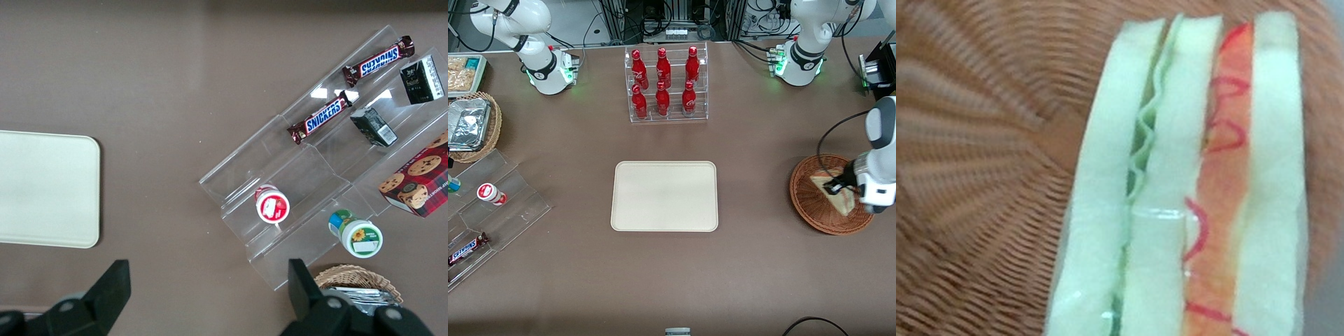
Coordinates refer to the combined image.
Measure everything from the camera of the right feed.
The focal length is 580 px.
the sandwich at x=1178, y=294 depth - 4.6 in
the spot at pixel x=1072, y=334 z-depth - 4.6 in
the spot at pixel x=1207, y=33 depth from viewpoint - 6.1 in
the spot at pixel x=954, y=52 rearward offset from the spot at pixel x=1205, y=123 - 8.0 in
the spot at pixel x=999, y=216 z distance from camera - 14.1 in
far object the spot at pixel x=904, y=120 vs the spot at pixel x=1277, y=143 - The spot at pixel x=904, y=120
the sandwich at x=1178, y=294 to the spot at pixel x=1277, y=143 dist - 1.7 in
